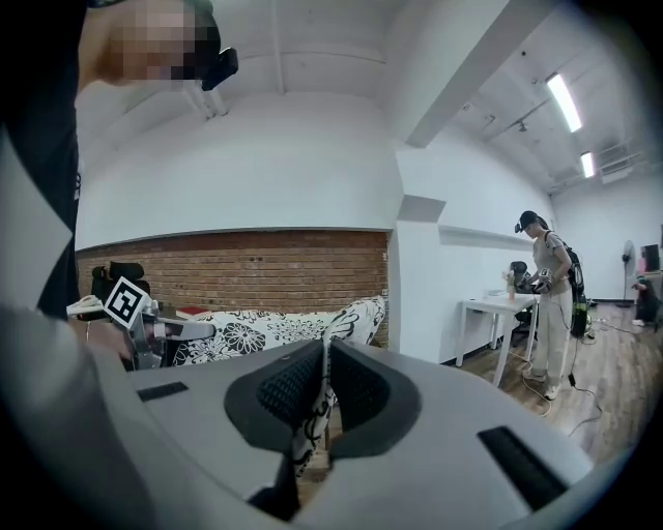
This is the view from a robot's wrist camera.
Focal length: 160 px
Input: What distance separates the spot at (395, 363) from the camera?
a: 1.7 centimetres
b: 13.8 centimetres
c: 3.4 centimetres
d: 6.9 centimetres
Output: d
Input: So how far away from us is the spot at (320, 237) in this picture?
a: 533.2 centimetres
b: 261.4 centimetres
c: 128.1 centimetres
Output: c
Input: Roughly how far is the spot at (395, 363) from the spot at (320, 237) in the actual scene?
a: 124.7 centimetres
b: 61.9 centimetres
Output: a
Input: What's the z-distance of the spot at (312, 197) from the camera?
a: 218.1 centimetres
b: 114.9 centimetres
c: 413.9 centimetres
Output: b
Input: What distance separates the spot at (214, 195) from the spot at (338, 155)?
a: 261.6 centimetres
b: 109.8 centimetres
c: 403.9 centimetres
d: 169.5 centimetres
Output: b
